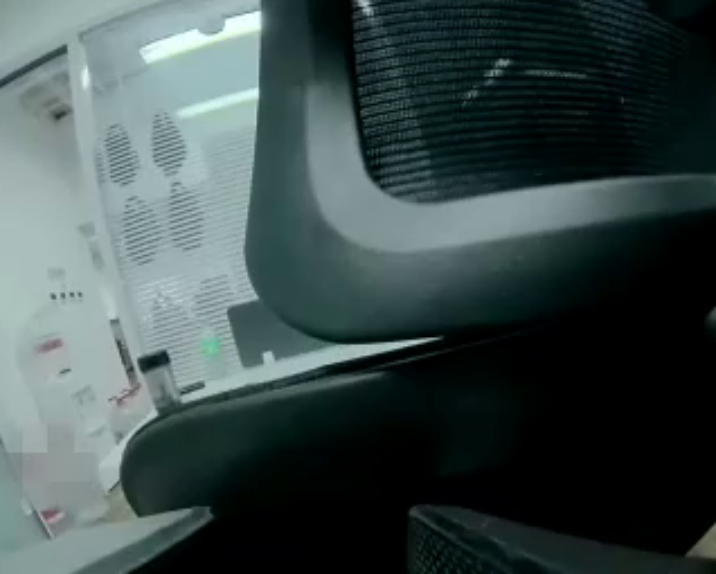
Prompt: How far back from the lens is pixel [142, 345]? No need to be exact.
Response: Approx. 113 centimetres.

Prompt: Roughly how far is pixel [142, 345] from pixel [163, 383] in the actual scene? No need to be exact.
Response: Approx. 43 centimetres.

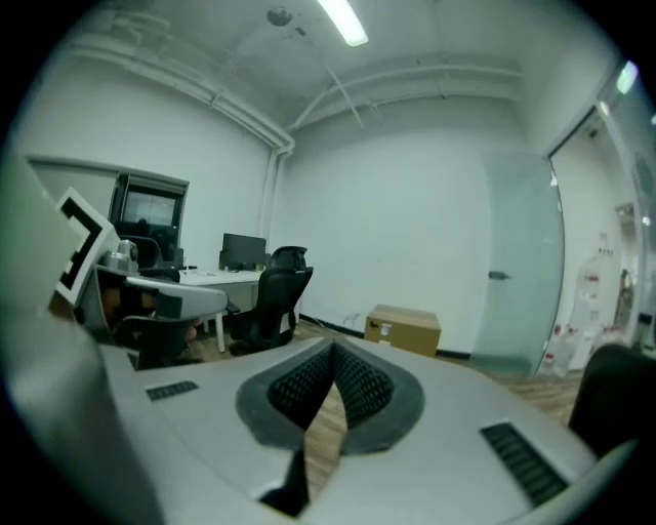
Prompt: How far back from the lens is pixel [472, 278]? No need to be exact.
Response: Approx. 131 centimetres.

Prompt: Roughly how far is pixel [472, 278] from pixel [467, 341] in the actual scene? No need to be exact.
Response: Approx. 73 centimetres.

